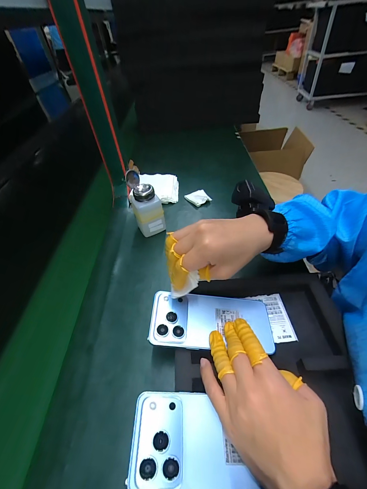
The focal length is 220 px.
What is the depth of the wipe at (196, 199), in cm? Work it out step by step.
Edges: (184, 195), (211, 200)
Physical size ≈ 7.0 cm
Size in pixels = sqrt((211 - 184)^2 + (200 - 195)^2) = 27 px
Depth = focal length * physical size / size in pixels = 220 * 7.0 / 27 = 57.0 cm
